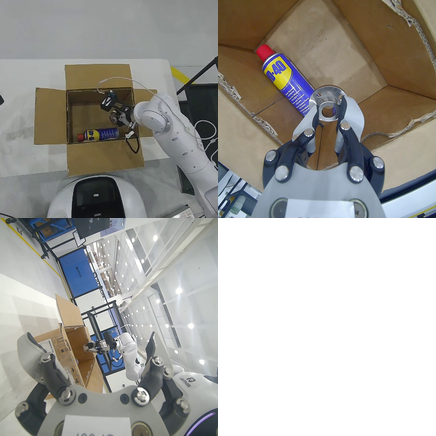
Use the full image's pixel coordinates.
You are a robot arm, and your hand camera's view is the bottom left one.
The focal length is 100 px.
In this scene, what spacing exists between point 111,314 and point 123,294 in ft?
9.46

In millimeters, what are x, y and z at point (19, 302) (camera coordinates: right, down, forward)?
(-366, -99, 372)

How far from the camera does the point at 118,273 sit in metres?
5.82

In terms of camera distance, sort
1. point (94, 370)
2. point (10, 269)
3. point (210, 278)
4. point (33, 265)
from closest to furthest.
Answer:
point (94, 370) < point (10, 269) < point (33, 265) < point (210, 278)

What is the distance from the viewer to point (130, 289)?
5983 millimetres

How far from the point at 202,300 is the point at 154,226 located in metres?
3.21

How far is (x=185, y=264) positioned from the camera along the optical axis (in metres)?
3.70

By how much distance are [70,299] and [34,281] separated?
1.63 m

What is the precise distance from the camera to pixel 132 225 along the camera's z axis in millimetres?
3037

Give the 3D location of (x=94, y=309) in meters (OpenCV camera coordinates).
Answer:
(-0.170, -0.212, 1.164)

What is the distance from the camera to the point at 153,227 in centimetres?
345.6

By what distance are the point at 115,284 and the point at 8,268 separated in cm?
533.1

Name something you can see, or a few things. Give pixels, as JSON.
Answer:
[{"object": "box", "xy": [70, 346]}]

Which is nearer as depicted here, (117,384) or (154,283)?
(117,384)

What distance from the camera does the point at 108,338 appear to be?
1.641ft

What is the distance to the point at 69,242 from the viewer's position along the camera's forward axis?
288.0 cm

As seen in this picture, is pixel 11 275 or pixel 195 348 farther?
pixel 195 348

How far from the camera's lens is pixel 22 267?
1395 millimetres
